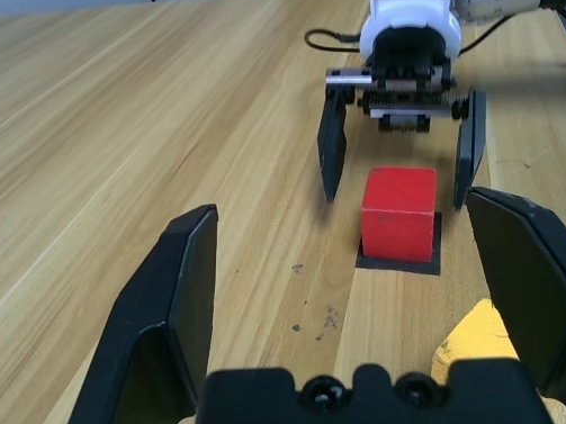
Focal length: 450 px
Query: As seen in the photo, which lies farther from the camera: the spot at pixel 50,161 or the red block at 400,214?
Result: The spot at pixel 50,161.
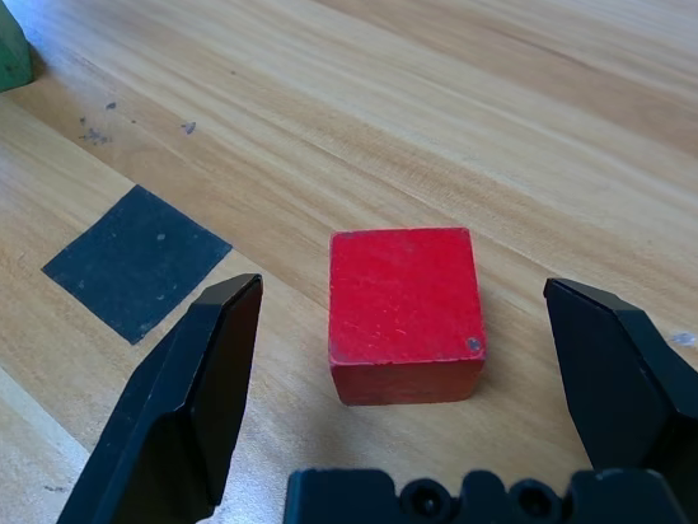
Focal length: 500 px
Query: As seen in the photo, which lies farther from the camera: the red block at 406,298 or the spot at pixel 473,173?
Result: The spot at pixel 473,173.
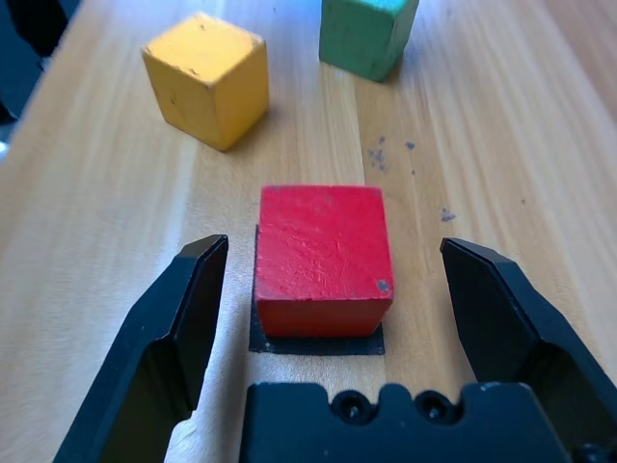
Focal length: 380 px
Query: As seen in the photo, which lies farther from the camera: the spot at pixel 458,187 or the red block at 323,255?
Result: The spot at pixel 458,187.
